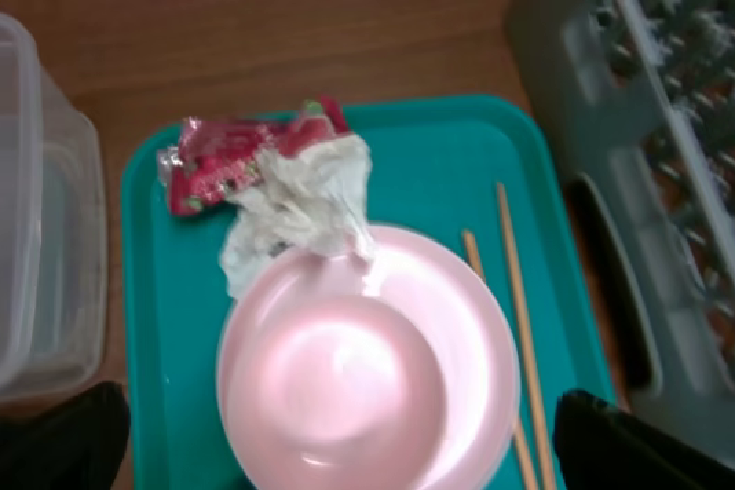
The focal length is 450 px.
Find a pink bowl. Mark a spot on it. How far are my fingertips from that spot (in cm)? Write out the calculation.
Where the fingertips would meet: at (339, 407), depth ~ 9.5 cm
Pink bowl: at (335, 419), depth ~ 28.2 cm
Ahead = object depth - fingertip depth = 28.2 - 9.5 = 18.7 cm
Right of the fingertips ~ -0.5 cm
Down from the fingertips ~ 7.4 cm
Total distance = sqrt(ahead**2 + right**2 + down**2) = sqrt(18.7**2 + (-0.5)**2 + 7.4**2) = 20.1 cm
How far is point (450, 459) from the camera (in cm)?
27.7
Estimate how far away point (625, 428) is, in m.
0.074
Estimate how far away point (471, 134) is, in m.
0.343
